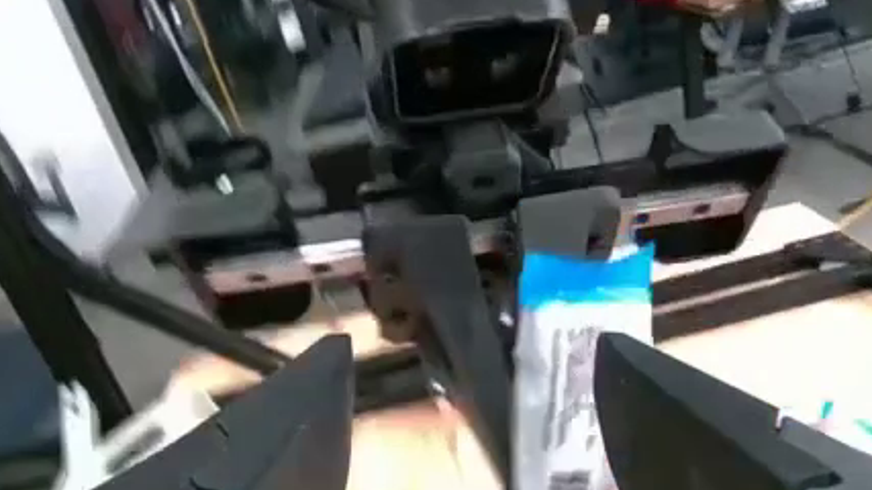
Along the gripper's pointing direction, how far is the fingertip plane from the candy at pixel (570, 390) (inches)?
Around 1.2 inches forward.

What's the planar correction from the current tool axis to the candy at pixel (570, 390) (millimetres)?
You'd move 23 millimetres right and 26 millimetres down.

